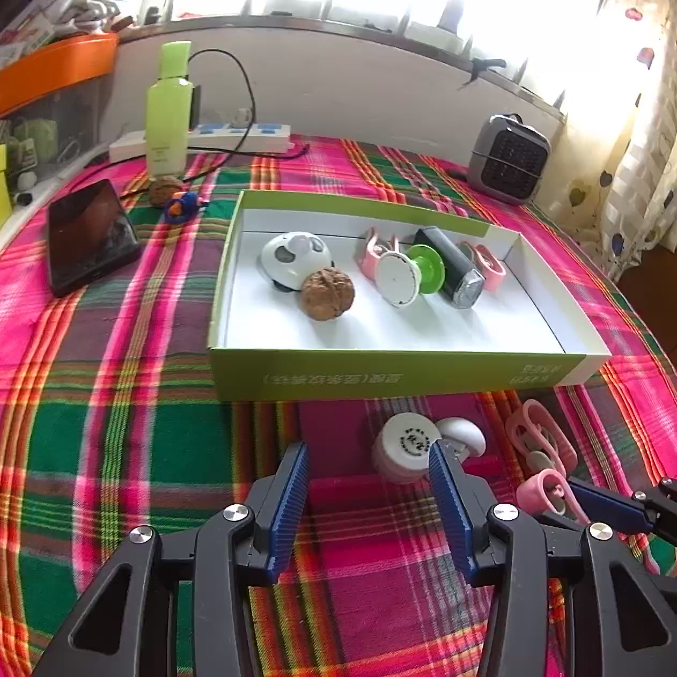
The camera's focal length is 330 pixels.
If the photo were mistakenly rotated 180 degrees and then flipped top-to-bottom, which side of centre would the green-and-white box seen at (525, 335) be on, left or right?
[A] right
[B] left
B

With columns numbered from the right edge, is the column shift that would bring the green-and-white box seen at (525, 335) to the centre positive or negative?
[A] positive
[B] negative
A

